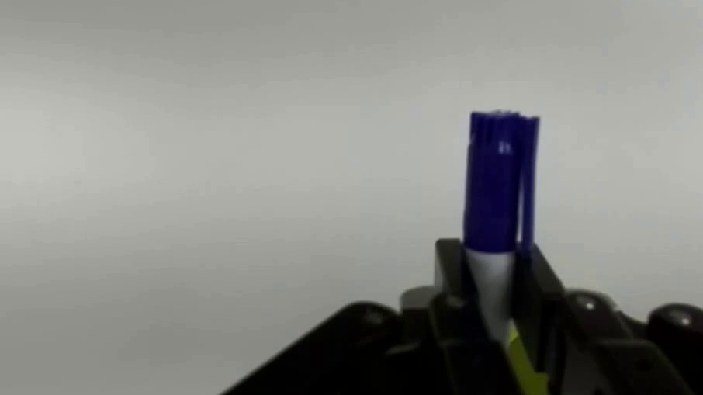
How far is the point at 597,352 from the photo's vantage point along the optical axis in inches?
3.87

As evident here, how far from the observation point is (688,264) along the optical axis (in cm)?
37.8

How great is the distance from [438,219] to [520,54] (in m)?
0.127

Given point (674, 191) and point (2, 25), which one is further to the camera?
point (2, 25)

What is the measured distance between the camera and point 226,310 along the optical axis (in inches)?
15.88

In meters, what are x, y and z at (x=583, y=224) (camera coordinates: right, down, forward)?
(0.160, 0.019, 0.384)

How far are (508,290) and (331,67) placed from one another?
276 millimetres

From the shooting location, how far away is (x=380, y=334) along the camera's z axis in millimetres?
114

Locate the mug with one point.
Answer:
(528, 375)

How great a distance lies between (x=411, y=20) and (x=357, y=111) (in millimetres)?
73

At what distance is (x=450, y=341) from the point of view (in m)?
0.104

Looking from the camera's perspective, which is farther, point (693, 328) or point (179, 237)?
point (179, 237)

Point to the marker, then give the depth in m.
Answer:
[493, 192], 0.150 m

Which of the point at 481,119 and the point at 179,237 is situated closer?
the point at 481,119

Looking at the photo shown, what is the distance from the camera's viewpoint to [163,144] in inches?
16.04

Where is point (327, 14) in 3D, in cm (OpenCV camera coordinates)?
(-1.6, -12.6, 39.9)

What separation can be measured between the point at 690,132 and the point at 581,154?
0.076 metres

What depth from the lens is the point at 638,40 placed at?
38.2 centimetres

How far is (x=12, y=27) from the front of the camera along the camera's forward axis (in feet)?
1.366
